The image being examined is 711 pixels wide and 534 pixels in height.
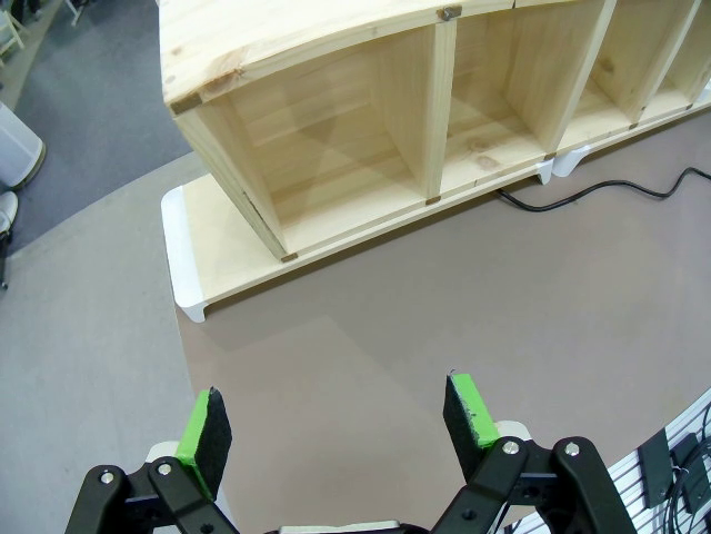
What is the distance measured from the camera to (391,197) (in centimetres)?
49.5

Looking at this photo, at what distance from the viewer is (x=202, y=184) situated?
1.836 feet

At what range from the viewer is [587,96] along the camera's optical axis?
1.710 feet

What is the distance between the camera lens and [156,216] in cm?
157.3

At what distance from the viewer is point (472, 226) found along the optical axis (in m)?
0.54

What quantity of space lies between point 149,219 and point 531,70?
158.8cm

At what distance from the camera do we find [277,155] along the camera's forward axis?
53.6 cm

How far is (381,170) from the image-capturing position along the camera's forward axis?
1.676ft

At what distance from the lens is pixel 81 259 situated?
155.9cm

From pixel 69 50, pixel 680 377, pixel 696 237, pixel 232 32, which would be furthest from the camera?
pixel 69 50

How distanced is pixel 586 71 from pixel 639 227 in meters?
0.28

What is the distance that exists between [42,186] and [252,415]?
2155 millimetres

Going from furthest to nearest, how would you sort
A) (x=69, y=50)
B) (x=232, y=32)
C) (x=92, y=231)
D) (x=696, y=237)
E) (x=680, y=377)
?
(x=69, y=50)
(x=92, y=231)
(x=696, y=237)
(x=680, y=377)
(x=232, y=32)

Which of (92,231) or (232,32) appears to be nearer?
(232,32)

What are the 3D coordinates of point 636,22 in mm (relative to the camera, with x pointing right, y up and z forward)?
(396, 352, 386)

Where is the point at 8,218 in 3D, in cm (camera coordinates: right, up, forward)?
(-196.6, 30.7, 165.7)

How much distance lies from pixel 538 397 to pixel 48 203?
230.6 cm

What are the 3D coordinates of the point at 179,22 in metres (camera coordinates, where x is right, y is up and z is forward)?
(-0.142, 0.202, 0.261)

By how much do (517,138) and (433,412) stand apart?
1.249ft

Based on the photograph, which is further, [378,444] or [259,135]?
[259,135]

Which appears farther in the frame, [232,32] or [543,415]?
[543,415]

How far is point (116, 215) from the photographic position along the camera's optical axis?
160.9 cm

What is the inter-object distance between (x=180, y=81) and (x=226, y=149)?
0.261 feet
